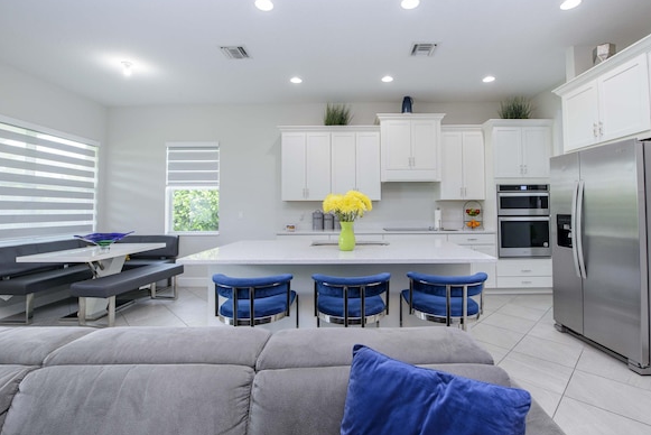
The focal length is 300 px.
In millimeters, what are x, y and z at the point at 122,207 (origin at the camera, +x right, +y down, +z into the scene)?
(-3459, -158, 5214)

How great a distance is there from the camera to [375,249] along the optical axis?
247 centimetres

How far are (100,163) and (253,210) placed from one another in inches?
105

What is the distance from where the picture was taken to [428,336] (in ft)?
3.29

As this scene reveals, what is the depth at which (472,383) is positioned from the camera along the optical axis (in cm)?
67

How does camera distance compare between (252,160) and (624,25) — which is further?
(252,160)

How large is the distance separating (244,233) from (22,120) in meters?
3.15

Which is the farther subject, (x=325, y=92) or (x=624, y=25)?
(x=325, y=92)

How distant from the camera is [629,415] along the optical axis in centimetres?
167

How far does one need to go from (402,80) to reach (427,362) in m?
4.02

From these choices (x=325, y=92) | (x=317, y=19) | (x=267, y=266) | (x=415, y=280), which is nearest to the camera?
(x=415, y=280)

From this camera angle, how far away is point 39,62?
12.3ft

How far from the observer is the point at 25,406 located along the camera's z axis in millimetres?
849

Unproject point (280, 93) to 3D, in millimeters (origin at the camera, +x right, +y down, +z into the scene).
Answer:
(-669, -1886, 4587)

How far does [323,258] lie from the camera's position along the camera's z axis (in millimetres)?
2053

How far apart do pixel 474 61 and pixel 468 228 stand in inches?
93.8

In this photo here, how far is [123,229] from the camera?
17.1 ft

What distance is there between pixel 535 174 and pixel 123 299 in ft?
19.7

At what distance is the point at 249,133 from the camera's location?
16.7 feet

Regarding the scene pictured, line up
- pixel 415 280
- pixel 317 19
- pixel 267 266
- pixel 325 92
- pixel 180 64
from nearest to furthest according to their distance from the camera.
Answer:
pixel 415 280, pixel 267 266, pixel 317 19, pixel 180 64, pixel 325 92

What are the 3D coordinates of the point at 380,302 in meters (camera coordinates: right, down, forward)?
(0.38, 0.58, 2.00)

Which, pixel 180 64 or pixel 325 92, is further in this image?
pixel 325 92

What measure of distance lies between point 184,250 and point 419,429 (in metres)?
5.20
